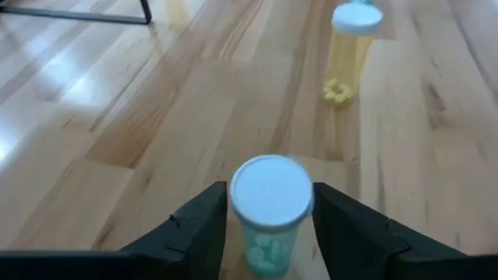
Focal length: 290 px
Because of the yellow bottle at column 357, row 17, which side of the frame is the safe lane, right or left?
Left.

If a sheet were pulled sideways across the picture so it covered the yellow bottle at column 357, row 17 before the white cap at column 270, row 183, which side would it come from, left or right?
Right.

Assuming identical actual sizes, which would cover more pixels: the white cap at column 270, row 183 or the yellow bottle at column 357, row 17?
The white cap.

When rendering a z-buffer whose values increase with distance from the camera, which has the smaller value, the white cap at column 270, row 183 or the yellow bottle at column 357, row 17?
The white cap.

